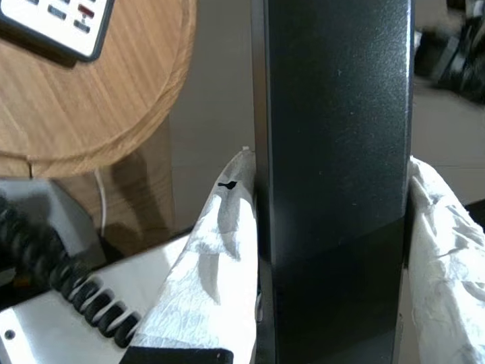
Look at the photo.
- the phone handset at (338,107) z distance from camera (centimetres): 11.1
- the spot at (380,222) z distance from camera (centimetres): 11.7
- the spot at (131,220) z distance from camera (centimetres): 127.5
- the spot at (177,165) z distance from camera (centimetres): 137.5
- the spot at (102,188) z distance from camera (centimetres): 119.2
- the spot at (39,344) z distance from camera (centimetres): 45.6
